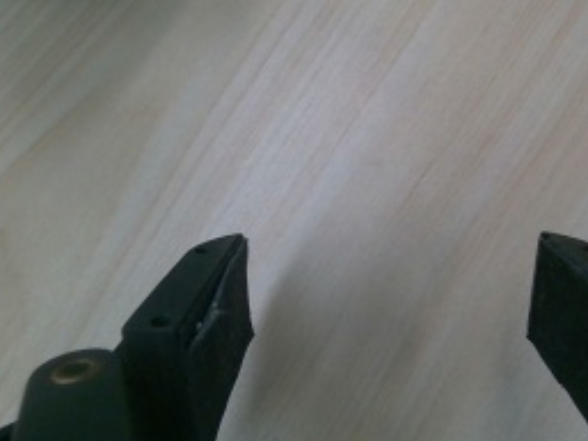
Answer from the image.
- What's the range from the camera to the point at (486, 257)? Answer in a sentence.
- The image puts the point at (486, 257) at a depth of 0.135 m.
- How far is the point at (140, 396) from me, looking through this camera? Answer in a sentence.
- The z-distance from the camera to the point at (140, 396) is 0.071 m.
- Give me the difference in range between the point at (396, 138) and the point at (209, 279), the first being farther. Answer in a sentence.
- The difference in camera distance, the point at (396, 138) minus the point at (209, 279), is 0.059 m.
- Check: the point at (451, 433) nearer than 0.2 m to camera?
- yes
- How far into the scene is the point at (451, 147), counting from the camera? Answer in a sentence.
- The depth of the point at (451, 147) is 0.142 m.
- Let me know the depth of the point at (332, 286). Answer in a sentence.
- From the lens, the point at (332, 286) is about 0.136 m away.
